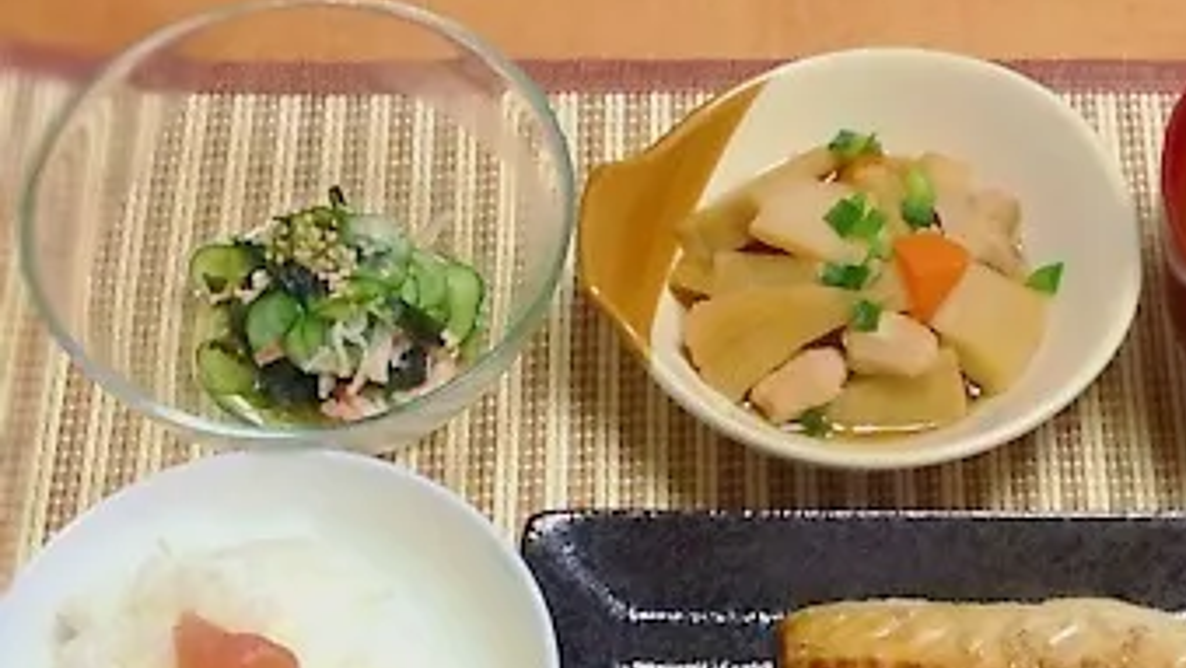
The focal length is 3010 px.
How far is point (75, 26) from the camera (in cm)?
83.1
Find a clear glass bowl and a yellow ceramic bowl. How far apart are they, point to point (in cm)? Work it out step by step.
Clear glass bowl: at (285, 155), depth ≈ 78.1 cm
Yellow ceramic bowl: at (907, 127), depth ≈ 77.0 cm
Difference across the image ≈ 16.1 cm
Depth difference = 78.1 - 77.0 = 1.1 cm
Total distance = sqrt(difference across the image^2 + depth difference^2) = sqrt(16.1^2 + 1.1^2) = 16.1 cm
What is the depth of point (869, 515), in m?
0.718
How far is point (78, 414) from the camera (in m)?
0.743
